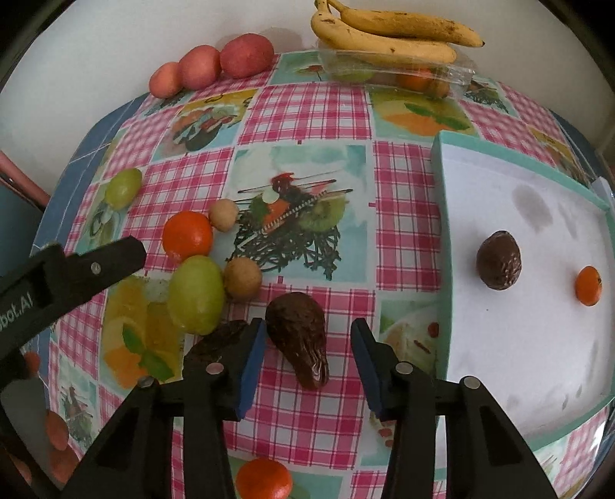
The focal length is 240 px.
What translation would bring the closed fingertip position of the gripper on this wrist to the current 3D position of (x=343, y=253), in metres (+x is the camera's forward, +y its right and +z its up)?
(0.024, 0.023, 0.043)

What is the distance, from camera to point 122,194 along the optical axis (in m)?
0.181

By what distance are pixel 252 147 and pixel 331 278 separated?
139 millimetres

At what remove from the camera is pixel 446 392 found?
2.39 inches

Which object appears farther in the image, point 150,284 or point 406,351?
point 150,284

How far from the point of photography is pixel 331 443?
0.381 feet

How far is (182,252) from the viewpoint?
143 millimetres

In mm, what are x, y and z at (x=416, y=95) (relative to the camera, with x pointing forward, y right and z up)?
(195, 125, 192)

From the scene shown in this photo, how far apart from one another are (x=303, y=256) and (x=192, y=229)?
77 mm

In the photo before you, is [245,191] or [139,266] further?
[245,191]

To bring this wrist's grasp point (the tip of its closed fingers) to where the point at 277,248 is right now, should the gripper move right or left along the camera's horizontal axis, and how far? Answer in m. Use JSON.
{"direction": "left", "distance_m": 0.021}

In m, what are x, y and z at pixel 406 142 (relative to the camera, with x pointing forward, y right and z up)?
(0.169, 0.086, 0.104)

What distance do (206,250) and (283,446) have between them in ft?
0.468

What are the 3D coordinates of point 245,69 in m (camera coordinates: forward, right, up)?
(0.234, -0.084, 0.267)

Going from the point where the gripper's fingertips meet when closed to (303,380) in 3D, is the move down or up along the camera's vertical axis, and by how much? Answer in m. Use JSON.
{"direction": "down", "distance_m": 0.027}

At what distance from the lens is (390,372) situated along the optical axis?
7.1cm

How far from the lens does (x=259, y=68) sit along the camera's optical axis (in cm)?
24.2

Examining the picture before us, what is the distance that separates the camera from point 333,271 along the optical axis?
0.150m

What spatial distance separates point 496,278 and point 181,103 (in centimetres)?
41.8

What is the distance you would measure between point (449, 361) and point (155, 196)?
0.275 metres

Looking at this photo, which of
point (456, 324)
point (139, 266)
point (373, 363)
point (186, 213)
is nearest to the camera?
point (373, 363)

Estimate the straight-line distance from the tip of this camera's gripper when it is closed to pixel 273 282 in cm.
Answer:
4.1

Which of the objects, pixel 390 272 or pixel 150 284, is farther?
pixel 150 284

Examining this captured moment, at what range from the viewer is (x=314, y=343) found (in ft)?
0.375

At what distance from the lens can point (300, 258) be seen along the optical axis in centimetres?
15.6

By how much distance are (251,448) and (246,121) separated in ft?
0.938

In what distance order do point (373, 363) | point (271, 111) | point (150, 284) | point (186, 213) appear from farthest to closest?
point (271, 111) > point (150, 284) > point (186, 213) > point (373, 363)
